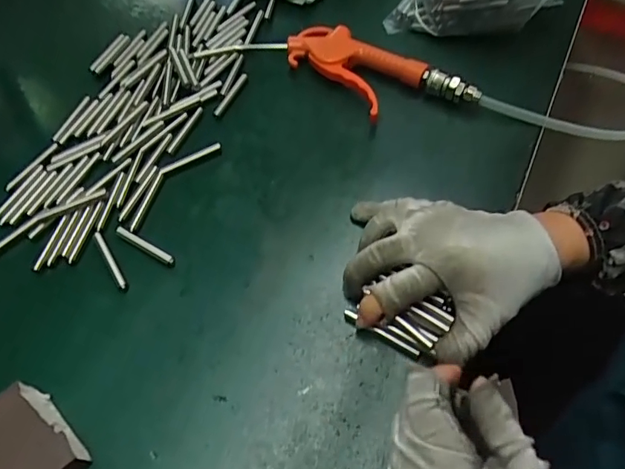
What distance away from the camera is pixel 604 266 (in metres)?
0.319

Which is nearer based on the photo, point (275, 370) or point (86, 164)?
point (275, 370)

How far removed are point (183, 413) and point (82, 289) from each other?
12.7 cm

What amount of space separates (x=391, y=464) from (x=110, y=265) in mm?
253

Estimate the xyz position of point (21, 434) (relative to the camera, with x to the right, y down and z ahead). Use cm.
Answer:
(-17.9, 12.3, 29.4)

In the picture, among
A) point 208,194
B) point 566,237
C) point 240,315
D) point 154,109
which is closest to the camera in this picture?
point 566,237

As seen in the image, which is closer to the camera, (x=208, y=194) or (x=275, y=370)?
(x=275, y=370)

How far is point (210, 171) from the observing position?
1.398 ft

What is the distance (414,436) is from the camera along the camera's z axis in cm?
23.9

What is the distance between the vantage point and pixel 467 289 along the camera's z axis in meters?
0.304

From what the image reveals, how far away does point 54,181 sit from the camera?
0.424 m

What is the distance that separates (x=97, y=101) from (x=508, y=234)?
0.394 m

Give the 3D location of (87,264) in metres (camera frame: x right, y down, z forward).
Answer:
(-0.177, 0.024, 0.378)

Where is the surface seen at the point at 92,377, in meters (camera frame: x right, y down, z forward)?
(-0.153, 0.099, 0.331)

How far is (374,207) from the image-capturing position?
37.7 cm

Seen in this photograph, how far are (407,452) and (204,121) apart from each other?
343 millimetres

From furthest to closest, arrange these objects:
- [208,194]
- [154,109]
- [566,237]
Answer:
[154,109] → [208,194] → [566,237]

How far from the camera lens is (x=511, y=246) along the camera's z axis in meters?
0.310

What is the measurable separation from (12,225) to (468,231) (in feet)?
1.208

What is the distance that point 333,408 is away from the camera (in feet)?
1.032

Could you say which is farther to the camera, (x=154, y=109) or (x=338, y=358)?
(x=154, y=109)

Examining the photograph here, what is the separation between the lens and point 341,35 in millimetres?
469

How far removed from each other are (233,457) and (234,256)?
144 mm
